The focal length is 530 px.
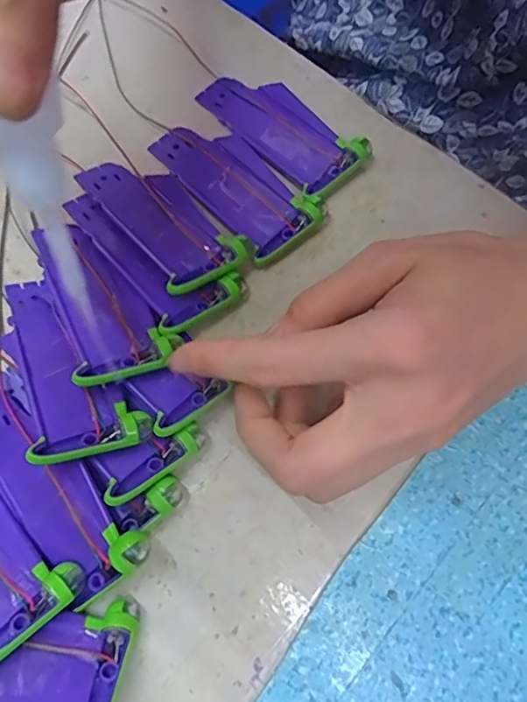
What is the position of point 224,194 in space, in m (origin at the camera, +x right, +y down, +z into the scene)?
(-0.019, -0.076, 0.257)

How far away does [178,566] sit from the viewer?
0.666 feet

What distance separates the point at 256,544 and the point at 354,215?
0.157 m

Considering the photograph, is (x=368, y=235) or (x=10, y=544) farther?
(x=368, y=235)

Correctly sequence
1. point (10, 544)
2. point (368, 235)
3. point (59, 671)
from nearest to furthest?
point (59, 671)
point (10, 544)
point (368, 235)

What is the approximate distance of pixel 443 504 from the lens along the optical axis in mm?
210

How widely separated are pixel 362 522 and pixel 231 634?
6.4 centimetres

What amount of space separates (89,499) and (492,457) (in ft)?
0.521

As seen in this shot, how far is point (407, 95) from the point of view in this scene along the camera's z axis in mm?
385

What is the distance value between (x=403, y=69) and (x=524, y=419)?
0.261 m

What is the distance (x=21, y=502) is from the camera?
205 mm

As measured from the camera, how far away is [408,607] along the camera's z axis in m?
0.198

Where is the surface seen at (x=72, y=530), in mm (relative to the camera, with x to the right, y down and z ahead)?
(-71, 67, 197)

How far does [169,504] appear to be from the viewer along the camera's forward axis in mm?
204

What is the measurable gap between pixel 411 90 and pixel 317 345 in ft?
0.959

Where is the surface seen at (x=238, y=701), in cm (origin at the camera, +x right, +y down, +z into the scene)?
(-0.9, 12.4, 18.7)

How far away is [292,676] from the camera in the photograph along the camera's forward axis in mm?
189

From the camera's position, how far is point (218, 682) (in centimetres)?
18.9

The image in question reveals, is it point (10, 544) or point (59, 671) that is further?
point (10, 544)

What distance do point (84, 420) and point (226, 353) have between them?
63mm

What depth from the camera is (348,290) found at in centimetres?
19.5

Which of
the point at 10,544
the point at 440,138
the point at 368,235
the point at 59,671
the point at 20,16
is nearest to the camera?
the point at 20,16

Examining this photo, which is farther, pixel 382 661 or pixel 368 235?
pixel 368 235
